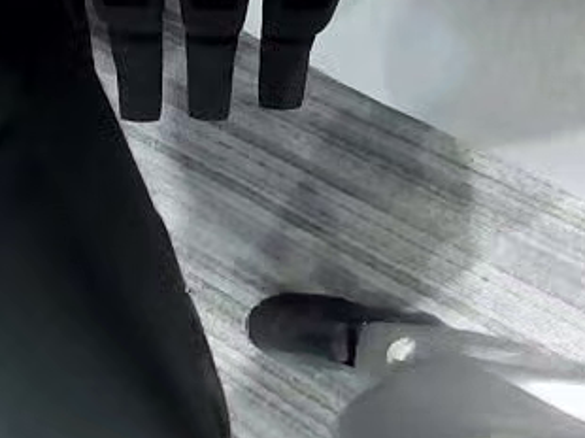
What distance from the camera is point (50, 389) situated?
59 millimetres

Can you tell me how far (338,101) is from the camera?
589 mm

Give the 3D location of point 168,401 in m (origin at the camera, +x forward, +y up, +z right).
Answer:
(0.075, -0.024, -0.016)

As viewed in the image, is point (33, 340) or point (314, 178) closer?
point (33, 340)

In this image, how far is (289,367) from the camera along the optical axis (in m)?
0.60

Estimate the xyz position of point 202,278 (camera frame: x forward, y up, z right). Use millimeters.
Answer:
(613, -64, -97)

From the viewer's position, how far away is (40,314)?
5.4cm

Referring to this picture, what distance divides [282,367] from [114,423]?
0.55 meters

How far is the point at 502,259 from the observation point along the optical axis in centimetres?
60.8

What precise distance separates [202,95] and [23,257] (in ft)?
0.40

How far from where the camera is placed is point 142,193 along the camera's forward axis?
0.07 meters

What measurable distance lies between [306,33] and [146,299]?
3.51 inches

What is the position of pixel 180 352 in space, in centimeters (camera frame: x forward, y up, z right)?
(7.5, -1.7, -1.5)

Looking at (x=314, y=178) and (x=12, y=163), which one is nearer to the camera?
(x=12, y=163)

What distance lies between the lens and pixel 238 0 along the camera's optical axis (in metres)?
0.12

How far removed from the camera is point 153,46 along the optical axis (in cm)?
12.4

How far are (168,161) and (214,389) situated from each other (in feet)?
1.76

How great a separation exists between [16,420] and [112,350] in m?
0.01

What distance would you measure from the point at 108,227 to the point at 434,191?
22.12 inches

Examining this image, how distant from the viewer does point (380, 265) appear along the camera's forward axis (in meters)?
0.60
